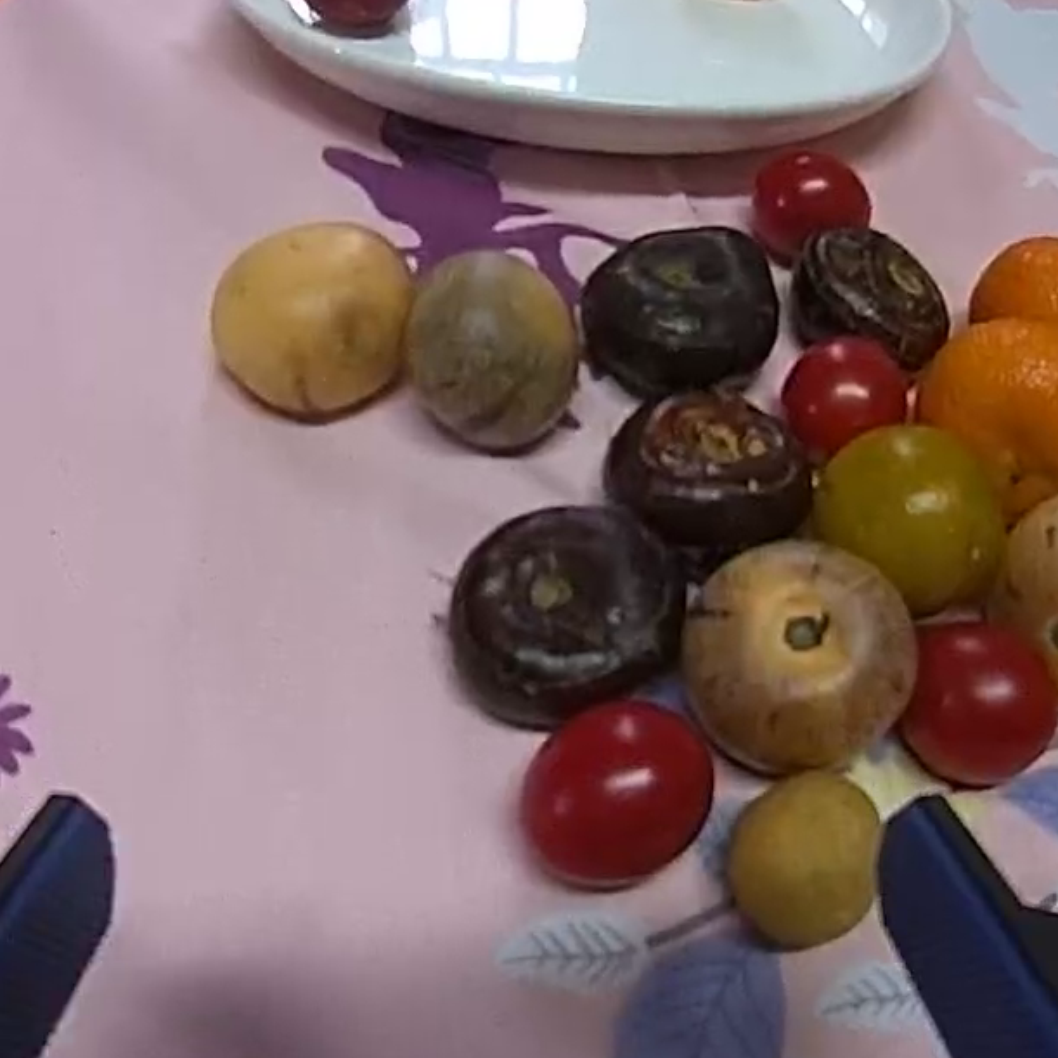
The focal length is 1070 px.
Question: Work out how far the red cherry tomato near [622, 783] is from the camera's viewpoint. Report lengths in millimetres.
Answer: Looks like 161 mm.

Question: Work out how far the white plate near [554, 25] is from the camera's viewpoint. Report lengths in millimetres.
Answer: Looks like 337 mm.

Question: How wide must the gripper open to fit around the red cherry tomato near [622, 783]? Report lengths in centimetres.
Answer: Around 3.2 cm, I'd say.

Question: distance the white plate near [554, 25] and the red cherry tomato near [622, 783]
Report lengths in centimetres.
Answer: Looks like 27.3 cm.

